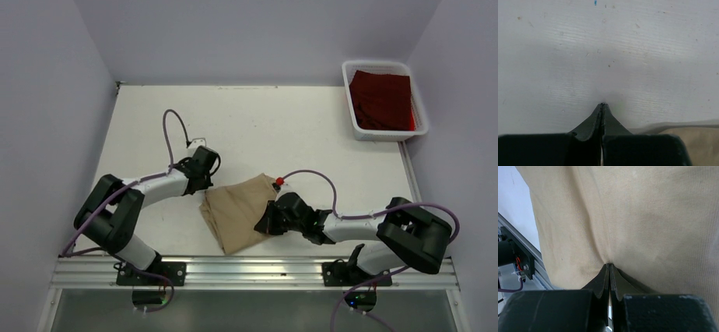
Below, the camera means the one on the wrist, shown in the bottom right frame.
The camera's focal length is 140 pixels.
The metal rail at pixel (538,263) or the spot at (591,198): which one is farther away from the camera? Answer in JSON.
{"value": "metal rail at pixel (538,263)"}
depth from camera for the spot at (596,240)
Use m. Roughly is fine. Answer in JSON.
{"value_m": 0.15}
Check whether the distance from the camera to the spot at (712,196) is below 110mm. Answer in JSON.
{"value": true}
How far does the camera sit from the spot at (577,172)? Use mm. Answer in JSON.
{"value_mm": 143}
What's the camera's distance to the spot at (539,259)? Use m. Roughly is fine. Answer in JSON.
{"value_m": 0.29}
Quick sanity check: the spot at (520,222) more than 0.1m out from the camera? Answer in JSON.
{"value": true}
